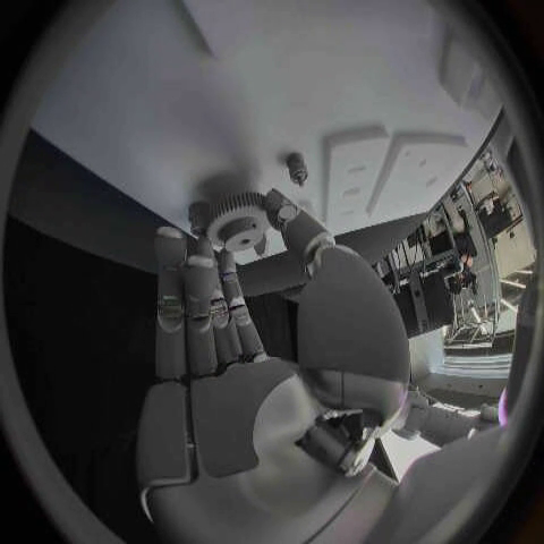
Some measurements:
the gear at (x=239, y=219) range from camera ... 12.4 cm
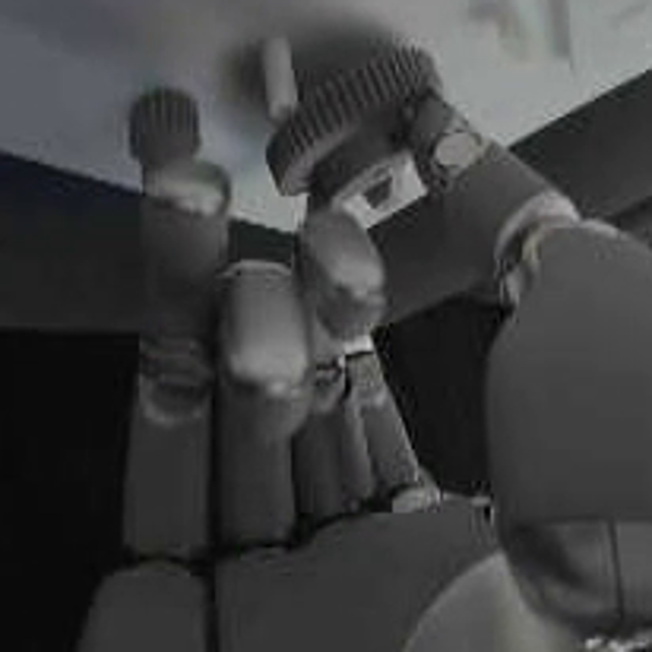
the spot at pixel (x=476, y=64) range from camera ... 13.9 cm
